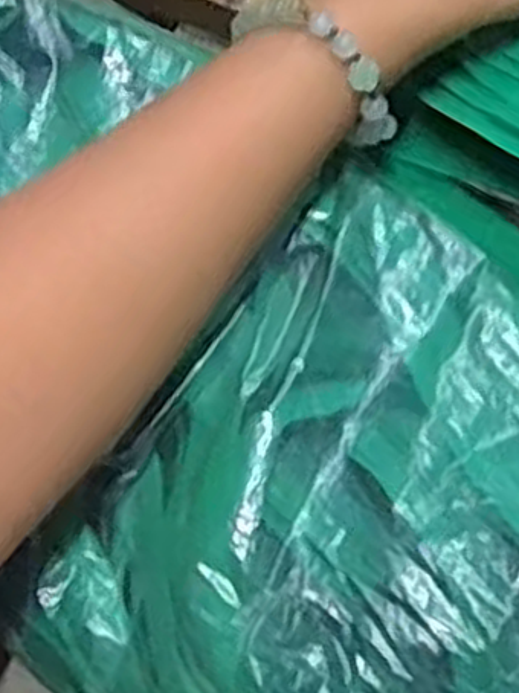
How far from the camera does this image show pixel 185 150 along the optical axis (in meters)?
0.286

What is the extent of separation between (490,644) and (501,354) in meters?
0.083

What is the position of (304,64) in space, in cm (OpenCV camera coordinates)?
(1.3, -8.2, 29.8)

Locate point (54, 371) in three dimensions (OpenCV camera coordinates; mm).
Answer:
(-51, 6, 260)

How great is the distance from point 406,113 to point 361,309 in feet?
0.286

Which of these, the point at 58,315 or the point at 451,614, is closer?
the point at 58,315

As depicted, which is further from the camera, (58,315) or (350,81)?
(350,81)

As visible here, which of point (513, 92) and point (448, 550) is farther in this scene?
point (513, 92)

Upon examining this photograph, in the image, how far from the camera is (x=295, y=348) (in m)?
0.315

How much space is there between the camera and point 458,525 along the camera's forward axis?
29.7 cm

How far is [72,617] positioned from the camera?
1.052ft

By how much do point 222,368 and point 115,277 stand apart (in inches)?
2.57

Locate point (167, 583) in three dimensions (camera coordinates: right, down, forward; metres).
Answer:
(-0.026, 0.065, 0.305)

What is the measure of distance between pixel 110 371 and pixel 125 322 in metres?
0.013

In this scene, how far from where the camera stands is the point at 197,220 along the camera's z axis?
286 millimetres

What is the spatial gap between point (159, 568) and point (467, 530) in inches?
3.44

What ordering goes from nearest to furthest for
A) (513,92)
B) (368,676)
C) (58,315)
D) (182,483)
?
(58,315) < (368,676) < (182,483) < (513,92)

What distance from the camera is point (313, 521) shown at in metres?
0.302

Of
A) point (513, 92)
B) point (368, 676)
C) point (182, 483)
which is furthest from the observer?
point (513, 92)

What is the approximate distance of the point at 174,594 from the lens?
0.992 ft

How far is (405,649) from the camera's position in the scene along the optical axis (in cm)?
28.9

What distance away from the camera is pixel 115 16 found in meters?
0.344

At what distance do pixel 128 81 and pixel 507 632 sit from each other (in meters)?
0.200
